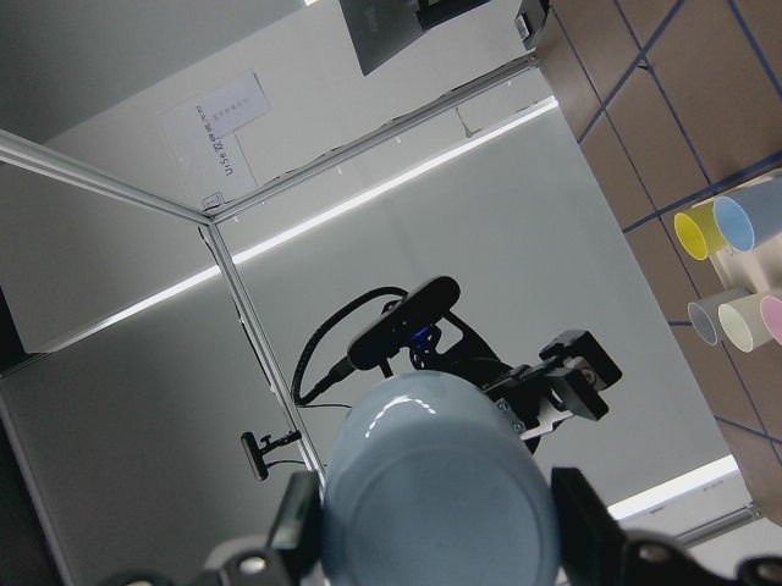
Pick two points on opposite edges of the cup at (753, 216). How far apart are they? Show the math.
Physical span: about 7.0 cm
Edges: (744, 188), (762, 242)
Span in the image = sqrt((762 - 744)^2 + (242 - 188)^2) = 57 px
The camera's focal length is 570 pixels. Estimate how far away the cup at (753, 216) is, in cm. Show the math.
Depth = focal length * physical span / span in the image = 570 * 7.0 / 57 = 70.0 cm
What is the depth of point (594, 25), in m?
1.010
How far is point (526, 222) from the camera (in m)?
2.512
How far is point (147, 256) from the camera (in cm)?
271.6
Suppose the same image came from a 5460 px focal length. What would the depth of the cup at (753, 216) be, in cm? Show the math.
Depth = focal length * physical span / span in the image = 5460 * 7.0 / 57 = 670.5 cm
